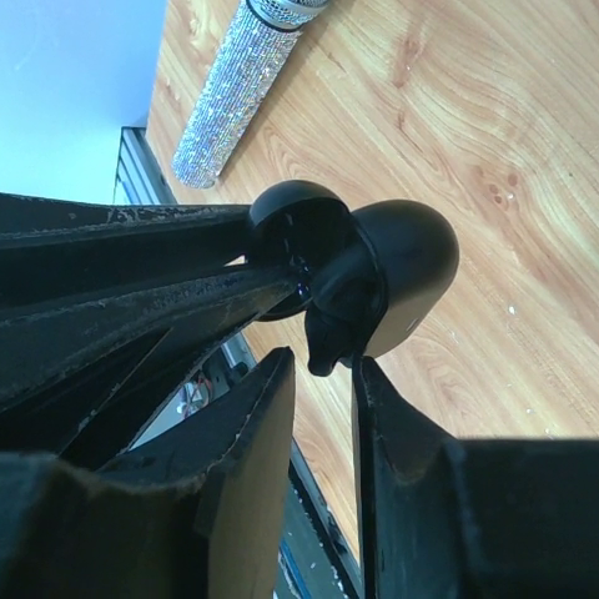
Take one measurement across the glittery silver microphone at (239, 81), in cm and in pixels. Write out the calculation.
True span ≈ 3.8 cm
Edges: (213, 65), (263, 96)
Span in pixels = sqrt((263 - 213)^2 + (96 - 65)^2) = 59 px
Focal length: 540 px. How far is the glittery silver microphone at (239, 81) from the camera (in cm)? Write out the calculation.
Depth = focal length * true span / span in pixels = 540 * 3.8 / 59 = 34.8 cm
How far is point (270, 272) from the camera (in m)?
0.127
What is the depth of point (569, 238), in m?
0.220
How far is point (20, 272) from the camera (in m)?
0.105
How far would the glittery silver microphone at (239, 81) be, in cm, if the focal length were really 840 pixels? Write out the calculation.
Depth = focal length * true span / span in pixels = 840 * 3.8 / 59 = 54.1 cm
